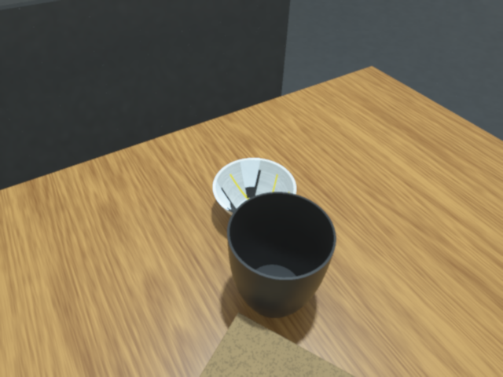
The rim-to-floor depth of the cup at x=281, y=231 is 10cm.
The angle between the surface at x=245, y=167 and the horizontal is 65 degrees.
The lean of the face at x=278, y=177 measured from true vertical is 27 degrees.
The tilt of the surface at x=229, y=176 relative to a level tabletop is 63 degrees.
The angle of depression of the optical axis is 46 degrees.
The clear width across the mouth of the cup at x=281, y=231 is 9cm.
